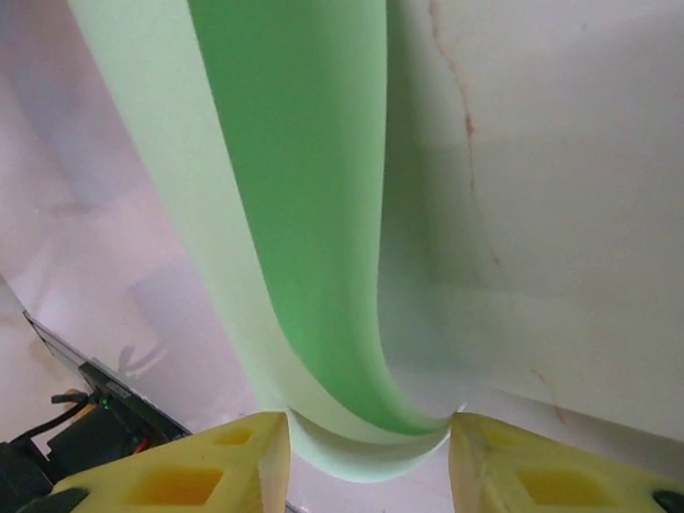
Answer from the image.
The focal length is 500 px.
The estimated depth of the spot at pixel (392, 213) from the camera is 3.7 in.
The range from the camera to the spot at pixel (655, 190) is 2.4 in.
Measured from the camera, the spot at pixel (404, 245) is 3.8 in away.
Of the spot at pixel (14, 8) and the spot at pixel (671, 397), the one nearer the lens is the spot at pixel (671, 397).
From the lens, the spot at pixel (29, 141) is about 9.2 in away.
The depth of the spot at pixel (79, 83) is 6.3 in.
